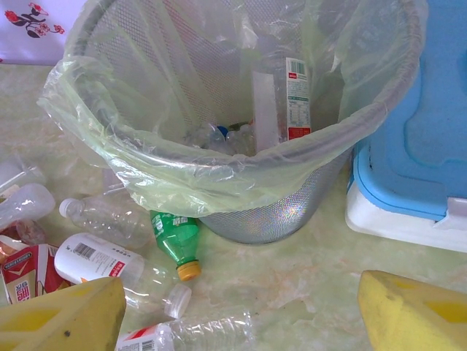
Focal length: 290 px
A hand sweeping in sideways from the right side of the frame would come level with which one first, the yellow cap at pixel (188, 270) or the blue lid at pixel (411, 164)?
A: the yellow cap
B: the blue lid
B
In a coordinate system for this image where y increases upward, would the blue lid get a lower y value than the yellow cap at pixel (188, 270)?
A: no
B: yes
A
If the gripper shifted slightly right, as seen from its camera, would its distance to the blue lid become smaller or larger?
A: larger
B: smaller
B
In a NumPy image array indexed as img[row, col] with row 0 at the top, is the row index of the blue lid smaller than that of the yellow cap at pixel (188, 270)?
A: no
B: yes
B
